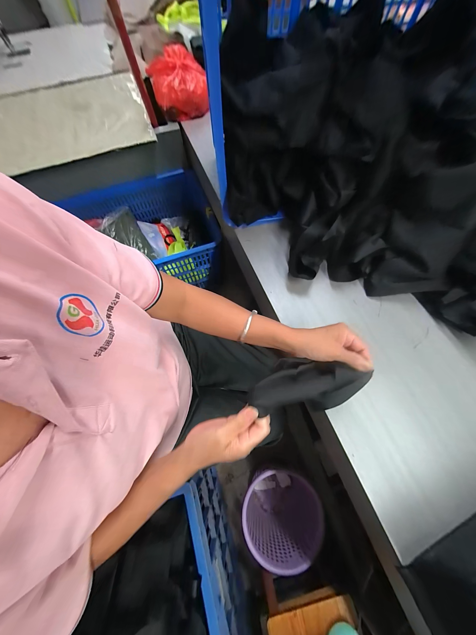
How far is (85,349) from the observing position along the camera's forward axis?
21.3 centimetres

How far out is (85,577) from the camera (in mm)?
242

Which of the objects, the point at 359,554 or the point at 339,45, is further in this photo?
the point at 359,554

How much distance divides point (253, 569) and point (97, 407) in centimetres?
104.9

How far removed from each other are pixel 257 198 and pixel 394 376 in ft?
1.69

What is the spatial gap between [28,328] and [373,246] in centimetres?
54.0

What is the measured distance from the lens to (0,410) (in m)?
0.15

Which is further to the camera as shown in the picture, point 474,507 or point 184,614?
point 184,614

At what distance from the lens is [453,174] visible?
0.36 metres

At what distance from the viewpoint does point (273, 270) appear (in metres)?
0.52

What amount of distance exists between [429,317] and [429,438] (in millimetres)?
249

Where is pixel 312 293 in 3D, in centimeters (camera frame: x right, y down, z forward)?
(17.6, -5.7, 49.4)

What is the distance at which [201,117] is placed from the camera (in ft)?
2.36

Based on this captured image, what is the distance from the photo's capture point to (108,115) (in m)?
0.73

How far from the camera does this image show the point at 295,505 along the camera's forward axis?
846 mm

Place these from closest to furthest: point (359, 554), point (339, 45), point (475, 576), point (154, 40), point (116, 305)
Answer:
point (116, 305) → point (475, 576) → point (339, 45) → point (359, 554) → point (154, 40)

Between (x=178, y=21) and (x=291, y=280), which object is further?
(x=178, y=21)

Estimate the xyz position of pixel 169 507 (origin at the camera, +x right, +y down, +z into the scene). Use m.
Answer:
(-0.180, 0.497, 0.542)

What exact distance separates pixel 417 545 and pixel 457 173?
0.62m

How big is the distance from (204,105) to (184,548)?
132.5cm

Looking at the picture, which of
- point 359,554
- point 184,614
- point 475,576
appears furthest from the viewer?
point 359,554

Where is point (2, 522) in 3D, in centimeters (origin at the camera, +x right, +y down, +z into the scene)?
(-14.5, 12.6, 12.7)

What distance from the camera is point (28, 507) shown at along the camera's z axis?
0.504 ft
